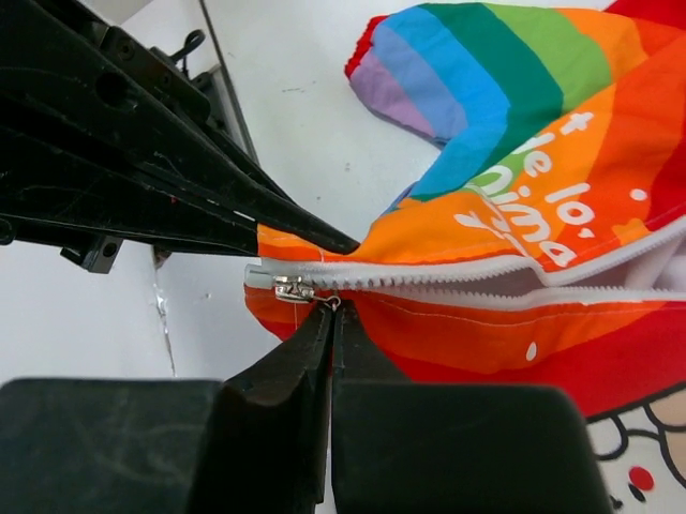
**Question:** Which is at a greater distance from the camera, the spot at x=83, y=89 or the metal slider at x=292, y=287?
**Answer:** The metal slider at x=292, y=287

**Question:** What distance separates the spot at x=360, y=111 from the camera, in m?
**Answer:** Approximately 0.415 m

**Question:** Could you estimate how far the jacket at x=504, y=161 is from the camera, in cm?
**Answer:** Approximately 28.1 cm

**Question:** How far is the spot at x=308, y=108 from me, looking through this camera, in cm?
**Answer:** Approximately 44.2 cm

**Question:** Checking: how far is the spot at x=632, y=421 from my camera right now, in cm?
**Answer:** Approximately 26.1 cm

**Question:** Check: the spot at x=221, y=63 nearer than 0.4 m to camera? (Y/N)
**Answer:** N

